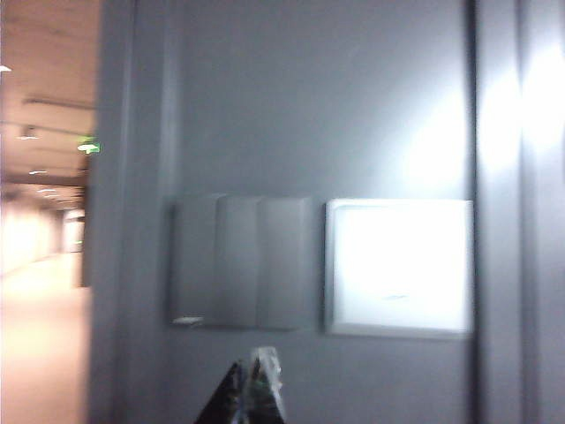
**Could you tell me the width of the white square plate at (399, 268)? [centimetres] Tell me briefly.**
The white square plate at (399, 268): about 11.1 cm.

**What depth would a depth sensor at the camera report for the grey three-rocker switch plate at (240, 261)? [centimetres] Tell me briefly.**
That's 31.2 cm.

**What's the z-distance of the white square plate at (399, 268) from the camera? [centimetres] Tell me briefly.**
Approximately 31.0 cm.

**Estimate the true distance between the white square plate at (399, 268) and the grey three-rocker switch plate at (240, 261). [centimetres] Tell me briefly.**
Somewhere around 12.3 cm.

